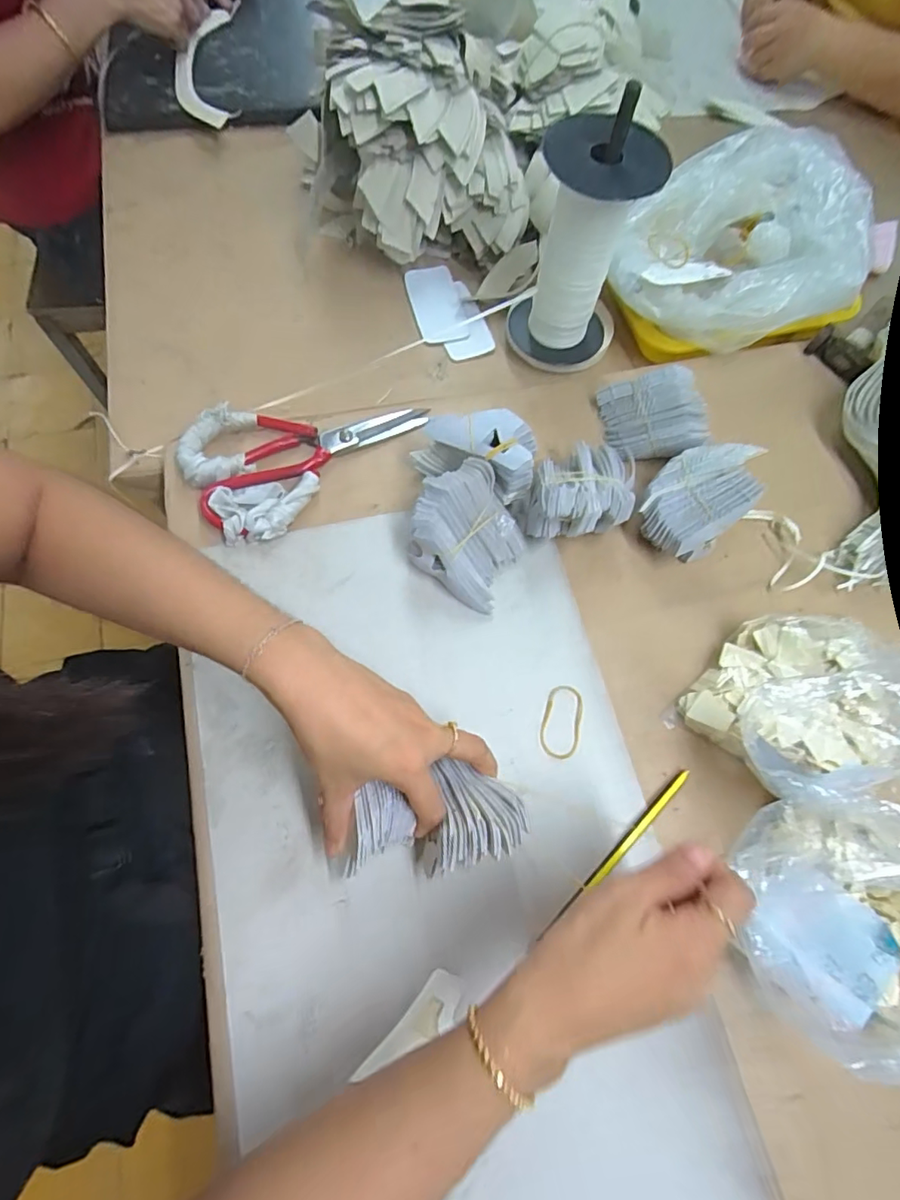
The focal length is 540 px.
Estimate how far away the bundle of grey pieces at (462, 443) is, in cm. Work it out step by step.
Edge pixels: (411, 456), (535, 456)
Physical size: about 10.1 cm
Size in pixels = 535 - 411 = 124 px
Depth = focal length * physical size / size in pixels = 540 * 10.1 / 124 = 44.0 cm
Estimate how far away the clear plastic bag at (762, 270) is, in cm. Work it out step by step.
Edge pixels: (609, 265), (871, 265)
Physical size: about 25.7 cm
Size in pixels = 871 - 609 = 262 px
Depth = focal length * physical size / size in pixels = 540 * 25.7 / 262 = 53.0 cm
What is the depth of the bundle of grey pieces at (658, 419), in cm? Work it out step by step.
Edge pixels: (603, 437), (704, 404)
Physical size: about 9.5 cm
Size in pixels = sqrt((704 - 603)^2 + (437 - 404)^2) = 106 px
Depth = focal length * physical size / size in pixels = 540 * 9.5 / 106 = 48.4 cm
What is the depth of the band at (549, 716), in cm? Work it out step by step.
Edge pixels: (567, 685), (556, 761)
Physical size: about 5.8 cm
Size in pixels = sqrt((567 - 556)^2 + (761 - 685)^2) = 77 px
Depth = focal length * physical size / size in pixels = 540 * 5.8 / 77 = 40.7 cm
